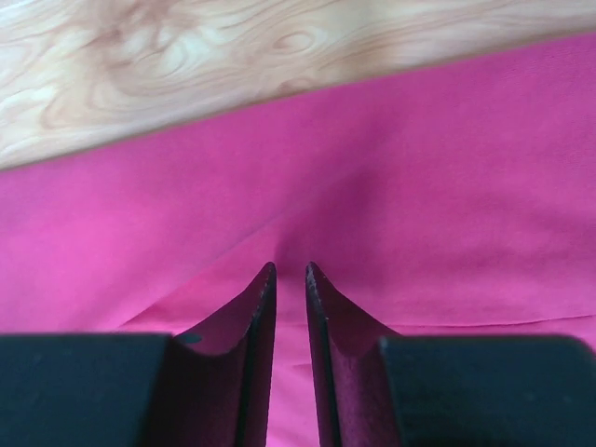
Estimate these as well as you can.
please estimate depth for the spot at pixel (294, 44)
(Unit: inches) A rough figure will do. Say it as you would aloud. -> Five inches.
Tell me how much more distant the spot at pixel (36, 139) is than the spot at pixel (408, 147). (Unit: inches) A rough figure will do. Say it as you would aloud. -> One inch.
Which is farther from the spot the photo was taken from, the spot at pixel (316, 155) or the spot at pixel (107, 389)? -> The spot at pixel (316, 155).
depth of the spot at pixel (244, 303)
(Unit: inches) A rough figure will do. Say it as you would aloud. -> Four inches.
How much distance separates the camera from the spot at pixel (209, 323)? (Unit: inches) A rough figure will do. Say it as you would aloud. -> Three inches.
